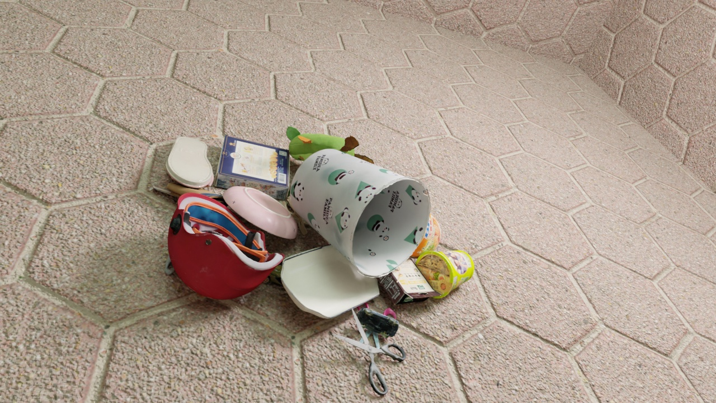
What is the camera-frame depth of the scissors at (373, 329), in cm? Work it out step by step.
Edges: (336, 333), (381, 395)
Physical size across the view ≈ 15.0 cm
Apparent size = √((381 − 336)² + (395 − 333)²) = 77 px
Focal length ≈ 510 px
Depth = focal length × physical size / apparent size = 510 × 15.0 / 77 = 99.4 cm
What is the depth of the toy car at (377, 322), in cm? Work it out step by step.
Edges: (356, 314), (397, 330)
Physical size across the view ≈ 9.0 cm
Apparent size = √((397 − 356)² + (330 − 314)²) = 44 px
Depth = focal length × physical size / apparent size = 510 × 9.0 / 44 = 104.3 cm
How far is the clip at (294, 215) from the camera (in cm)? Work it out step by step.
Edges: (285, 200), (306, 234)
Physical size across the view ≈ 9.7 cm
Apparent size = √((306 − 285)² + (234 − 200)²) = 40 px
Depth = focal length × physical size / apparent size = 510 × 9.7 / 40 = 123.7 cm
